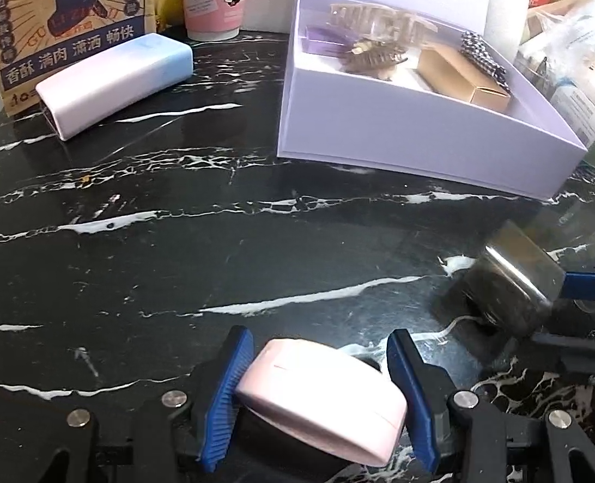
1. Which of the pink-blue oblong case at (115, 82) and the black marble table at (127, 262) is at the greater distance from the camera?
the pink-blue oblong case
2. Which of the pink rounded case at (323, 411) and point (77, 231) is at the greater distance from the camera?
point (77, 231)
3. Which of point (223, 301) and point (426, 83) is at the greater distance from the camera?
point (426, 83)
4. Which of point (247, 159) and point (171, 233) is at the greater distance from the camera?
point (247, 159)
